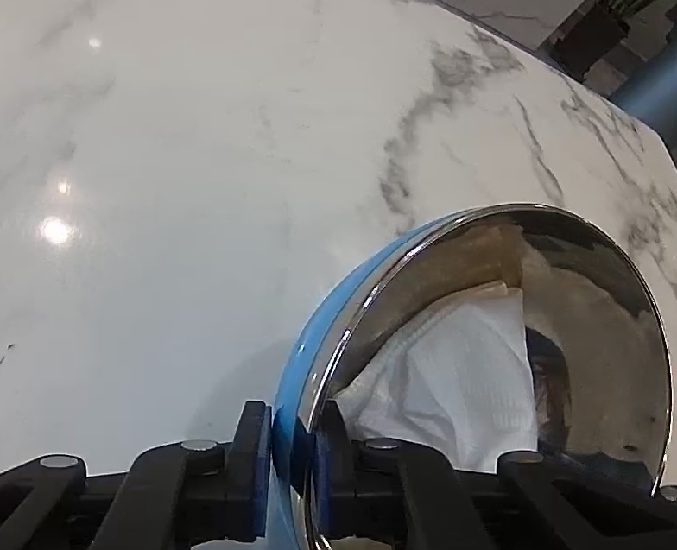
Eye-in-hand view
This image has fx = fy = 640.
**Question:** Tell me if pixel (30, 68) is nearer to the camera than 100 mm. True or false?
**Answer:** false

**Question:** How far apart, point to point, are pixel (95, 446) and pixel (30, 68)? Tell me briefly.
**Answer:** Approximately 153 mm.

**Question:** What's the difference between how far pixel (183, 40) is and how far pixel (131, 173) is from the camera? Tell me briefly.
**Answer:** Roughly 54 mm farther from the camera.

**Question:** Camera-to-pixel (59, 194) range? Tell me briefly.
**Answer:** Approximately 210 mm.

**Question:** I'd like the distance from the camera to pixel (95, 446). Tell me briefly.
**Answer:** Its depth is about 176 mm.

**Question:** Could you estimate how far pixel (558, 269) is from the camera? Tell me briefly.
**Answer:** Depth: 191 mm.

